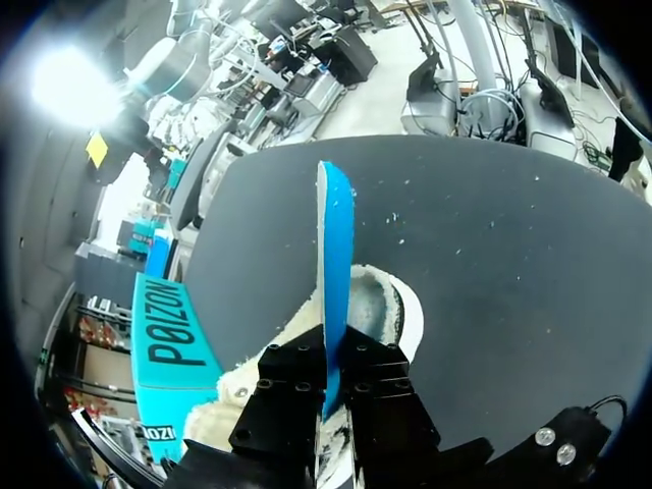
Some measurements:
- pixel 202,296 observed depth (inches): 15.9
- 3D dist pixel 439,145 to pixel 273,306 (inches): 10.1
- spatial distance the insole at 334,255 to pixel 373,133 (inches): 55.9
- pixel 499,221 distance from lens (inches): 5.0
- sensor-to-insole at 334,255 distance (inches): 3.7
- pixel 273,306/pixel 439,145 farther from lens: pixel 273,306
